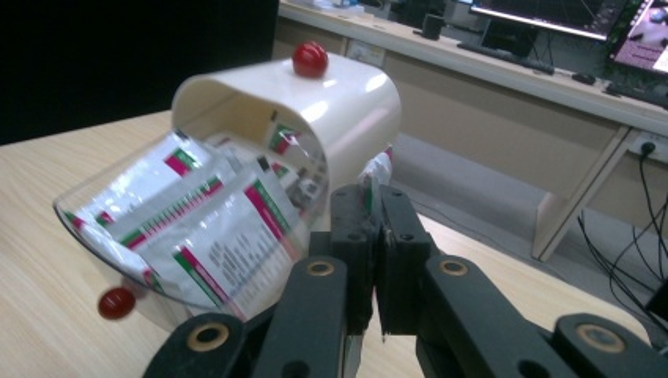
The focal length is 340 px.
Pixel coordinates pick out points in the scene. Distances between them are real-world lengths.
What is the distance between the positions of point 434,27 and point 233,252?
1638 millimetres

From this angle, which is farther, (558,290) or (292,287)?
(558,290)

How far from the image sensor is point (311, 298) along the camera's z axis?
6.2 cm

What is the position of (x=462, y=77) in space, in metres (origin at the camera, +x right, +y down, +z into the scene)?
(0.537, -0.464, 1.408)

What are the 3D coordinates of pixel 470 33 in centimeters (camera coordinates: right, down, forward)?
(124.3, -141.0, 306.7)

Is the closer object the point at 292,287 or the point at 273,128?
the point at 292,287

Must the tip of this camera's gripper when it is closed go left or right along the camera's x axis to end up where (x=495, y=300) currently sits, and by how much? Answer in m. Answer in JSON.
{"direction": "right", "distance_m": 0.020}

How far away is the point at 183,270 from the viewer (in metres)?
0.163

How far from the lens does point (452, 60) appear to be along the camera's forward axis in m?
1.371

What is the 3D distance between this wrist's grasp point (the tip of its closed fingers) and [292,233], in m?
0.093

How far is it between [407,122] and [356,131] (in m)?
1.441

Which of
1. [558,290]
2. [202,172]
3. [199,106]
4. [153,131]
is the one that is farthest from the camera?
[153,131]

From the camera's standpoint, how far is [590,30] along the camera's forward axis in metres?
1.553

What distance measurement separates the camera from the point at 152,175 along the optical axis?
209 mm

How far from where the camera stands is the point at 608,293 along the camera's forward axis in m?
1.407

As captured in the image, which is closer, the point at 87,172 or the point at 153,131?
the point at 87,172

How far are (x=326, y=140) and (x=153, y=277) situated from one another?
11.2cm

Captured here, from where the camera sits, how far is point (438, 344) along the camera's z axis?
7.0cm

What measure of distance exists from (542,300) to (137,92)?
1.053m

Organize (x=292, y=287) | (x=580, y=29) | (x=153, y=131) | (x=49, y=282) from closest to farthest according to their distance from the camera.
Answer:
(x=292, y=287)
(x=49, y=282)
(x=153, y=131)
(x=580, y=29)

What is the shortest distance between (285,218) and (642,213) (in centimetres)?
162.1

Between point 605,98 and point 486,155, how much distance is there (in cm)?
44.7

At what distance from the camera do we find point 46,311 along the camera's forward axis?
0.280 meters

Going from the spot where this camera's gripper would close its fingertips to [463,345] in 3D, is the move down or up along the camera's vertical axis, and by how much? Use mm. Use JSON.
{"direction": "down", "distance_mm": 17}

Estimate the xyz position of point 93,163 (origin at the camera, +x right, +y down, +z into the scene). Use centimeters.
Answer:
(-32.3, -3.7, 45.8)

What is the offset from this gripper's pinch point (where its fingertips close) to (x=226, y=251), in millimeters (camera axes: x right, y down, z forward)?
(-64, 23, 64)

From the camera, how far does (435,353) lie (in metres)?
0.071
